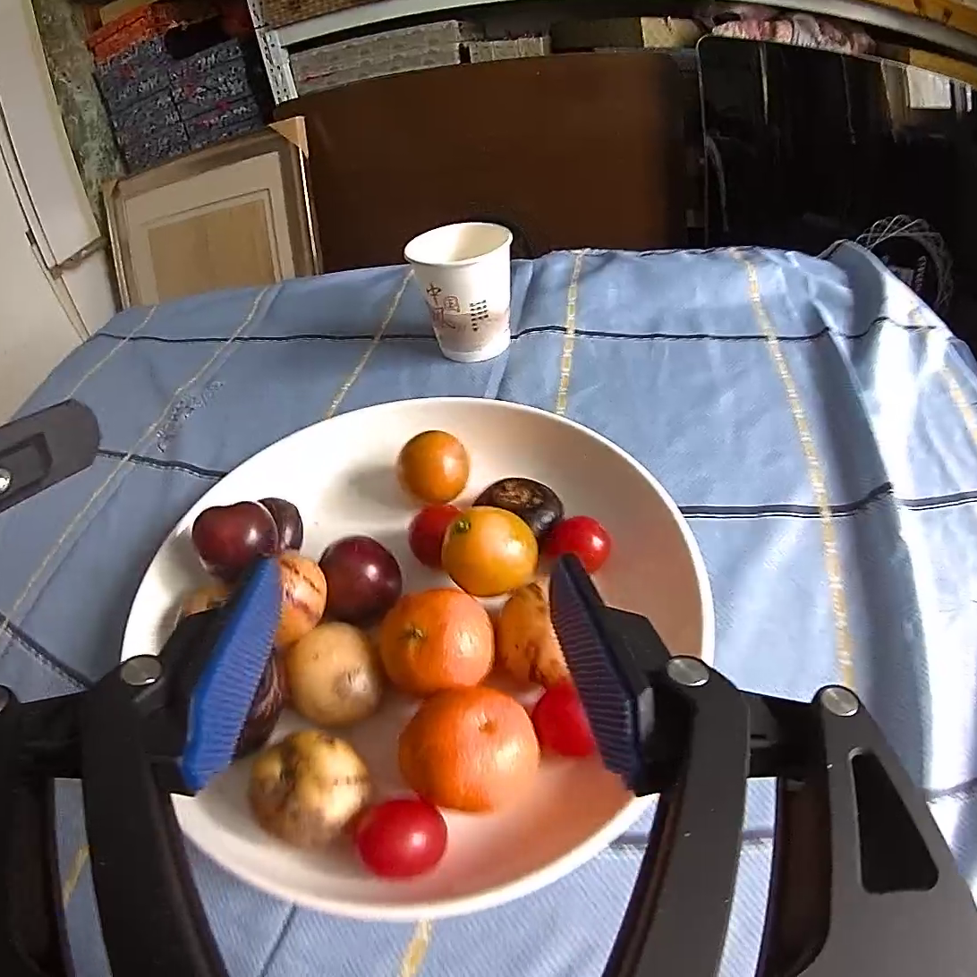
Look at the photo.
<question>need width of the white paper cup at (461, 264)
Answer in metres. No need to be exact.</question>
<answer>About 0.06 m across.</answer>
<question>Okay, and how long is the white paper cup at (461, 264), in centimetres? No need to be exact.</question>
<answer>Roughly 10 cm.</answer>
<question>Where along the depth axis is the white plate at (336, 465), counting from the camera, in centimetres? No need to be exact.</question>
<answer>It's about 31 cm away.</answer>
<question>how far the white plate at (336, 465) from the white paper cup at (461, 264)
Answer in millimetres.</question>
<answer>It's about 148 mm.</answer>
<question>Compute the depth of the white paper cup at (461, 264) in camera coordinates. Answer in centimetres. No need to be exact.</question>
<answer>That's 34 cm.</answer>
